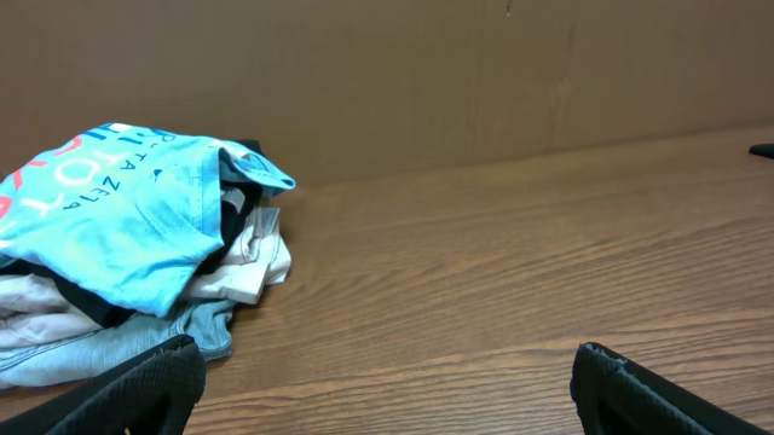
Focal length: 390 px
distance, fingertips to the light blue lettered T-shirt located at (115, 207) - 33.0 cm
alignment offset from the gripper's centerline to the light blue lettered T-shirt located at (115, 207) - left 23.0 cm; down 6.4 cm
